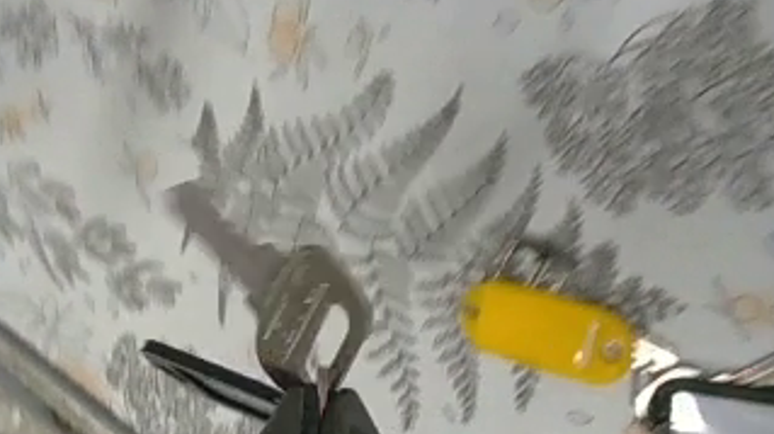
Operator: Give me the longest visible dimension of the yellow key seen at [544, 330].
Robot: around 1.9 inches
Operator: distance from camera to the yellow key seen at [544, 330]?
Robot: around 10.1 inches
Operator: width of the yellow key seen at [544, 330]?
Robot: around 0.8 inches
